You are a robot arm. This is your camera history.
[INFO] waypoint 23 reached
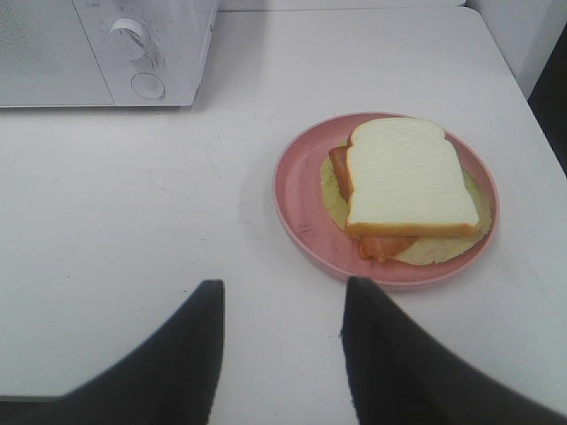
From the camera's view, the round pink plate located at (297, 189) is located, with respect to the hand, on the right.
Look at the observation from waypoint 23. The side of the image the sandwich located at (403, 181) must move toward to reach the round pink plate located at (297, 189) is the left.
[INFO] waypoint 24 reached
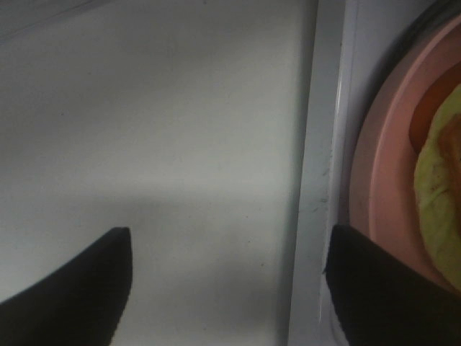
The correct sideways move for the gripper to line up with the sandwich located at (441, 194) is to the right.
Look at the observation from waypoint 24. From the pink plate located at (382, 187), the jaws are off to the left as seen in the photo.
